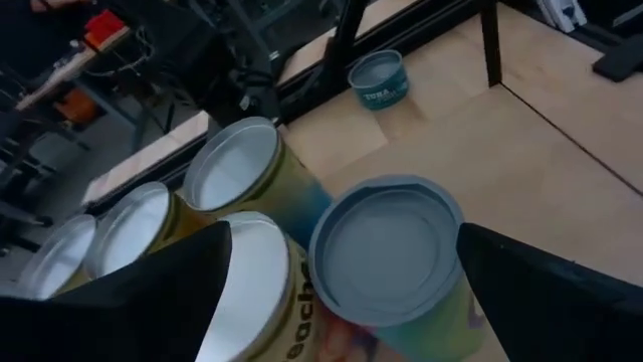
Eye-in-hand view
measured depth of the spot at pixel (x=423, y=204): 13.0 cm
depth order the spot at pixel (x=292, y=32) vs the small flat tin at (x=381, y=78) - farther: the spot at pixel (x=292, y=32)
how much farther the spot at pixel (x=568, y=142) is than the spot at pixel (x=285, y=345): 7.2 cm
